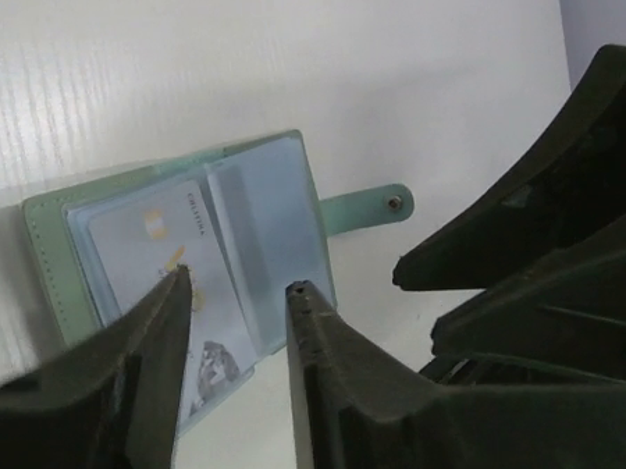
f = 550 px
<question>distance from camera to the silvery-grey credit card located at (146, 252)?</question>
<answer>Its depth is about 219 millimeters.</answer>
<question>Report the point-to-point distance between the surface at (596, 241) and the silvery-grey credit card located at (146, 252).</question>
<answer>Around 163 millimeters, point to point.</answer>
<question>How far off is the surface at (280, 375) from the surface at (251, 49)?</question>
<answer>Roughly 166 millimeters in a straight line.</answer>
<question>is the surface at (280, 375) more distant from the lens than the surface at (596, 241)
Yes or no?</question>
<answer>Yes.</answer>
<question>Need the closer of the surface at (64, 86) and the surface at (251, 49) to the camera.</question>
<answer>Going with the surface at (64, 86).</answer>
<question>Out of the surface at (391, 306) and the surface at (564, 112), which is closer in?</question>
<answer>Closer: the surface at (564, 112)</answer>
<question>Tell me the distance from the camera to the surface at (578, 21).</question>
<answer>Maybe 689 millimeters.</answer>
